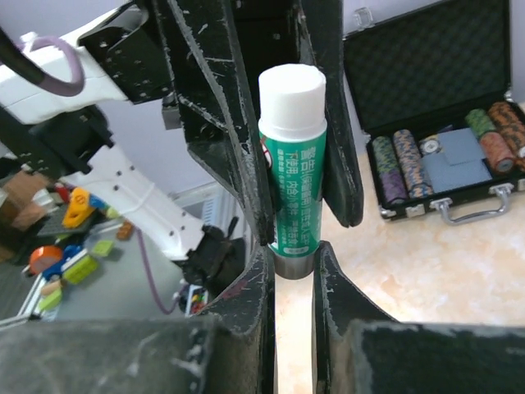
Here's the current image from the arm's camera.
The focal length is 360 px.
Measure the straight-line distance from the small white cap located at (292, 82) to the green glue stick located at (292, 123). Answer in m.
0.010 m
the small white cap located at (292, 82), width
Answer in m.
0.017 m
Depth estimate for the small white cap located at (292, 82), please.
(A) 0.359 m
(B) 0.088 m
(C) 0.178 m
B
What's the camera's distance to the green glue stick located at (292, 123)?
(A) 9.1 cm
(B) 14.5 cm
A
